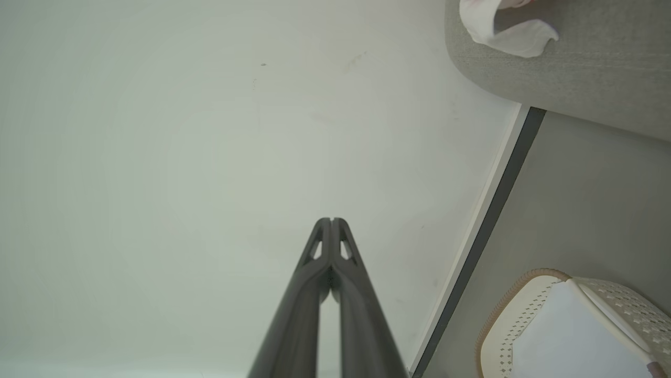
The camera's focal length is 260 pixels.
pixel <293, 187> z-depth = 58 cm
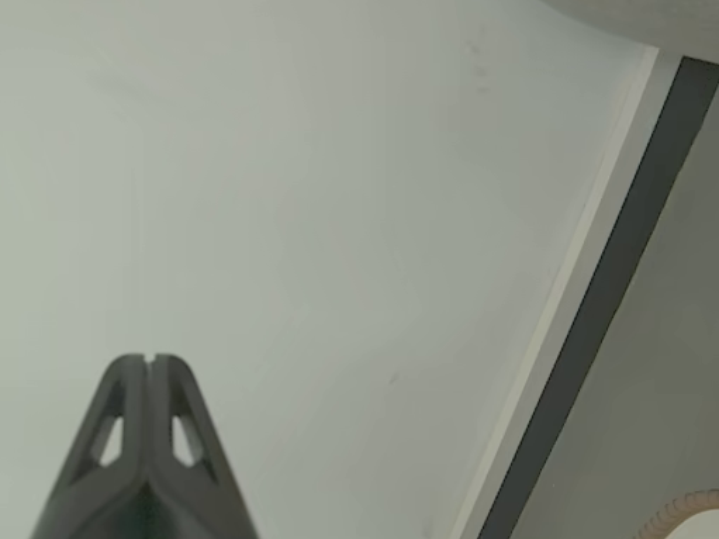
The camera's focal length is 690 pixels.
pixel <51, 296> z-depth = 54 cm
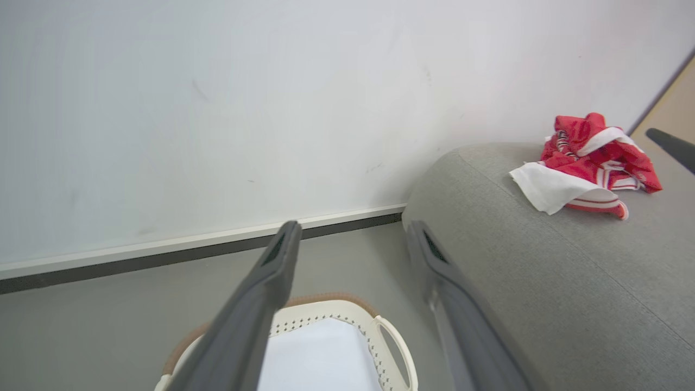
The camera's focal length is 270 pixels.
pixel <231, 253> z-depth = 63 cm
